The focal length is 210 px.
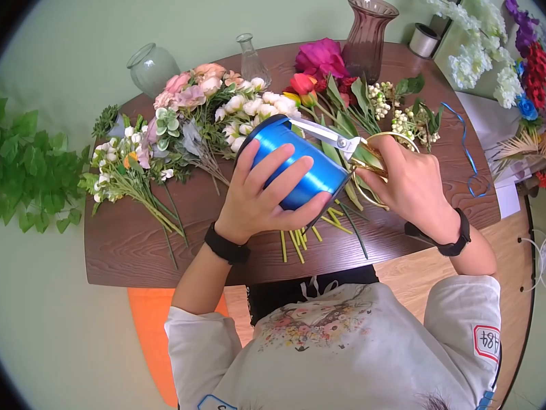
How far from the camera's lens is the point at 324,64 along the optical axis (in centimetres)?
36.9

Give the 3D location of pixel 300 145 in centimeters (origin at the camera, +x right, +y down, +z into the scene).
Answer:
(2.7, -5.9, 20.1)

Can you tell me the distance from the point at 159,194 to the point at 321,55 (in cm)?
47.0

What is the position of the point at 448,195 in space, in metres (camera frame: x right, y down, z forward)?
(0.370, -0.022, 0.331)

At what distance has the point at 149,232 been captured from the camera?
1.357 feet

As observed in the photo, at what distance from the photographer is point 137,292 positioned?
2.615ft

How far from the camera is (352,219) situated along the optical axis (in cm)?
35.6

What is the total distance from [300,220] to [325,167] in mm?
65

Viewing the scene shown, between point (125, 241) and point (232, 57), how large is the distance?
571 mm

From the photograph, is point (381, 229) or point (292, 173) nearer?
point (292, 173)

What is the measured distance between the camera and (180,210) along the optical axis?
1.362 feet

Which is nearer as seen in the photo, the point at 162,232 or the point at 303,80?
the point at 303,80

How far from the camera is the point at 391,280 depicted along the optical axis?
0.978 m

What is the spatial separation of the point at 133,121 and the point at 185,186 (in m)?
0.349

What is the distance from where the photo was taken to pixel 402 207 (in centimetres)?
18.3

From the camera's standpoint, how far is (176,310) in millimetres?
265

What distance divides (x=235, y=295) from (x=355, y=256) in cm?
92.8

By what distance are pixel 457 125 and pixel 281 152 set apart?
1.691 ft

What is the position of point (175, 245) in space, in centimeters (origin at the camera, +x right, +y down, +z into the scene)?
(-20.4, 8.1, 39.8)

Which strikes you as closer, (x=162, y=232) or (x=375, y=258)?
(x=375, y=258)

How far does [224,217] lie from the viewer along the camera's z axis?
24.8 centimetres
